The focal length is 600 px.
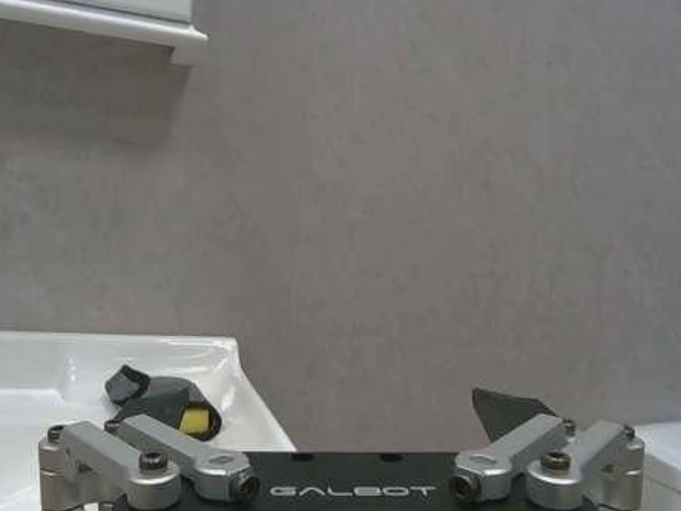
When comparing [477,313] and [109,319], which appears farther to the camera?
[477,313]

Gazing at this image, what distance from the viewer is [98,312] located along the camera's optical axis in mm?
770

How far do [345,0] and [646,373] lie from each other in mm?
838

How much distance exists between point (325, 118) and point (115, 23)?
1.041 feet

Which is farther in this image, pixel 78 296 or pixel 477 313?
pixel 477 313

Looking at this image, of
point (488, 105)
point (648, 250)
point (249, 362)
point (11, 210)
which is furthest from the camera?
point (648, 250)

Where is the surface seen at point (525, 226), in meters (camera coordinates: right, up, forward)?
(0.299, 0.047, 0.996)

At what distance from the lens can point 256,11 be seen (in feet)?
2.648

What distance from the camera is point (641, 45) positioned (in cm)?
104.3

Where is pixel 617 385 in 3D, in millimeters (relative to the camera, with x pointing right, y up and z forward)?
(494, -234, 1098)

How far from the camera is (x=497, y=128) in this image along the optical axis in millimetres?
960

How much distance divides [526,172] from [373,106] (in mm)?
285

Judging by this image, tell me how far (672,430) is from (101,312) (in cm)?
99.1

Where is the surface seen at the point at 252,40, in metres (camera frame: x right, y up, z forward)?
(-0.120, 0.291, 0.809)

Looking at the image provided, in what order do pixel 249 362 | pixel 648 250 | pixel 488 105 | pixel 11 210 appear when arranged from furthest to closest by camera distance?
pixel 648 250 → pixel 488 105 → pixel 249 362 → pixel 11 210

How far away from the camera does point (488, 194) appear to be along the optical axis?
0.966m

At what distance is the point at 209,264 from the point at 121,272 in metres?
0.116

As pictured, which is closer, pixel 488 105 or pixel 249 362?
pixel 249 362

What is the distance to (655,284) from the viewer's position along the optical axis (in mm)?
1106

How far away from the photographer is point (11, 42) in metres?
0.702

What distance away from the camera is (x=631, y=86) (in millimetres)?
1044

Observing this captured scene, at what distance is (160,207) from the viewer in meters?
0.787

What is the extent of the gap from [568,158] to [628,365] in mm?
395
